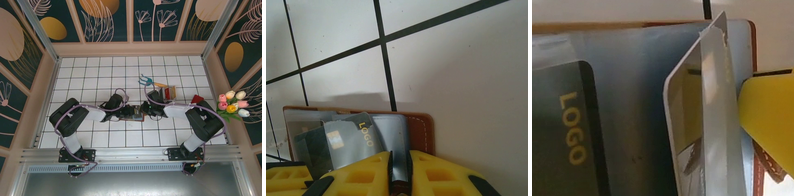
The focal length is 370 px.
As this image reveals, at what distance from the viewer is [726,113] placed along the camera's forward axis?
0.115 meters

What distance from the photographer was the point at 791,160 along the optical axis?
0.099 metres

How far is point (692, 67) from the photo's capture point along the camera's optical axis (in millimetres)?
95

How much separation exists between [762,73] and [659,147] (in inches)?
2.02

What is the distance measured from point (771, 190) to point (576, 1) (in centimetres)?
11.9

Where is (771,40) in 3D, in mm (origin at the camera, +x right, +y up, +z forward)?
(46, 25, 152)

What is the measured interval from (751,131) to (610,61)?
2.00 inches

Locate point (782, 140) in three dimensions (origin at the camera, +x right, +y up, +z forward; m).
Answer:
(0.034, -0.012, 0.103)

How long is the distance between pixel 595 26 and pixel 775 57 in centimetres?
9.2

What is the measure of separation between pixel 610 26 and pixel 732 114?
0.049 meters

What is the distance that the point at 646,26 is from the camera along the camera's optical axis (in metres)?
0.102

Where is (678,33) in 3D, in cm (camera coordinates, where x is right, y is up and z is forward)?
(0.4, 1.9, 10.8)

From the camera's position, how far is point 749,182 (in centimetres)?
14.3

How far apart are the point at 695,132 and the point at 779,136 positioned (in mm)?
27

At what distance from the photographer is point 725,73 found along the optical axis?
0.114m

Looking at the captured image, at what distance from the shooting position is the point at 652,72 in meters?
0.100

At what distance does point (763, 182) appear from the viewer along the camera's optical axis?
0.152m

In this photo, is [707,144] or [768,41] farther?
[768,41]

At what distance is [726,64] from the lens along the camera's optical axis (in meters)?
0.116

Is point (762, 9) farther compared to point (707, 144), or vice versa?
point (762, 9)
